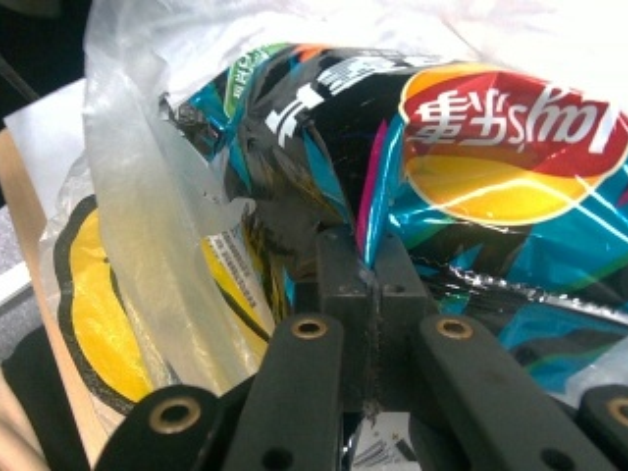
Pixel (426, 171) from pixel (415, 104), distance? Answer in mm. 20 millimeters
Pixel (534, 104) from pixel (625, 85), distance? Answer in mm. 218 millimeters
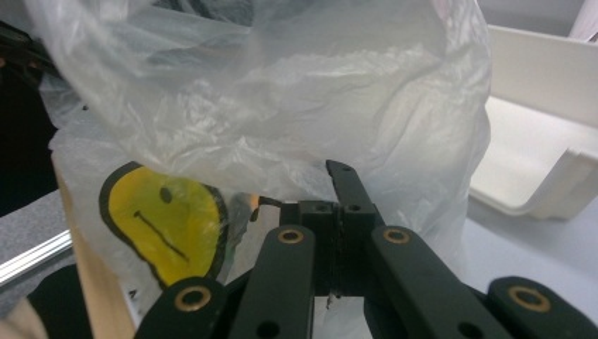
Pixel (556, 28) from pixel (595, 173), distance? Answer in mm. 1564 millimeters
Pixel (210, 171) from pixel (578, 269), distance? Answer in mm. 273 millimeters
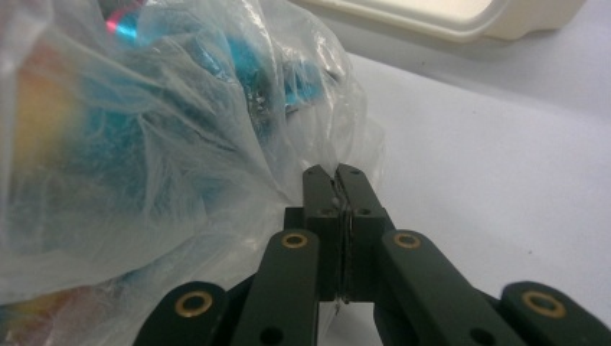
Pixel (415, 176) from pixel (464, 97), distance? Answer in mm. 48 millimeters
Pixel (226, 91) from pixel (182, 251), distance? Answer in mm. 71 millimeters
